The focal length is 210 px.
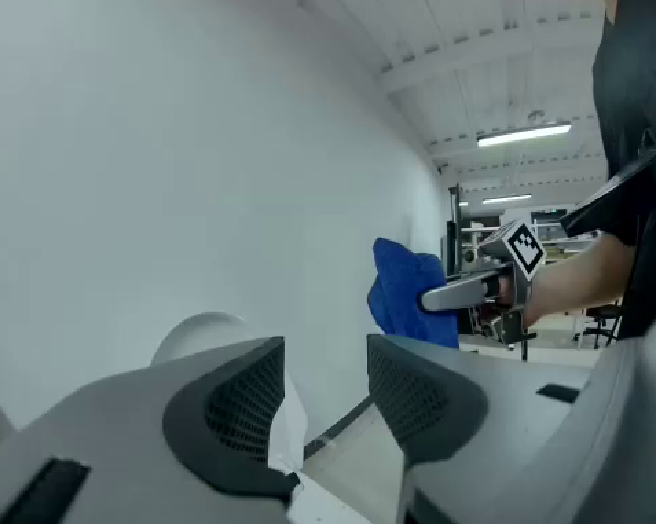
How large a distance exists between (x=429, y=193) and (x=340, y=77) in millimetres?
1966

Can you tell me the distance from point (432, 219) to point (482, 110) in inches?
62.42

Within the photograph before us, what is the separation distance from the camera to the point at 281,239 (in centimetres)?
72.3

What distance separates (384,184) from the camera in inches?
55.19

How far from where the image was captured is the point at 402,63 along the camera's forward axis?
4.526ft

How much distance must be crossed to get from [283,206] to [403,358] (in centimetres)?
71.1

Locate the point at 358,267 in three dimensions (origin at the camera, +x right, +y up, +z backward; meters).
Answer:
(0.161, -0.031, -1.104)

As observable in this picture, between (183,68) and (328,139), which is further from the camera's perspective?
(328,139)

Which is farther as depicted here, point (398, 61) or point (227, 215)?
point (398, 61)

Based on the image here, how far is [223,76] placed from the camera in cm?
49.8

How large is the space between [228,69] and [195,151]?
370 mm

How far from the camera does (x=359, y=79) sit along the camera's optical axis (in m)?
1.23

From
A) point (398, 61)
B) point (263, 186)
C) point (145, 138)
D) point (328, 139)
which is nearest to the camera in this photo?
point (145, 138)

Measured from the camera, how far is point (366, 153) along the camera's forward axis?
1217 mm

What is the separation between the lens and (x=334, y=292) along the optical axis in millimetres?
950

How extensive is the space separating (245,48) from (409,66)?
1676 mm

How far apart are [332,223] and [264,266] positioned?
0.41 meters

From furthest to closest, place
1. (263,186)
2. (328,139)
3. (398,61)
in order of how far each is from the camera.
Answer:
(398,61), (328,139), (263,186)

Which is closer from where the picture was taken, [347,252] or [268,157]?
[268,157]

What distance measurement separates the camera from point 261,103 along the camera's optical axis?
627 mm

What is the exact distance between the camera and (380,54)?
1296mm

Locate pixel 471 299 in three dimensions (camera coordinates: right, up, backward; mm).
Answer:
(177, -50, -229)

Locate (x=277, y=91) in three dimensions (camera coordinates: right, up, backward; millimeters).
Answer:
(-214, 699, -675)
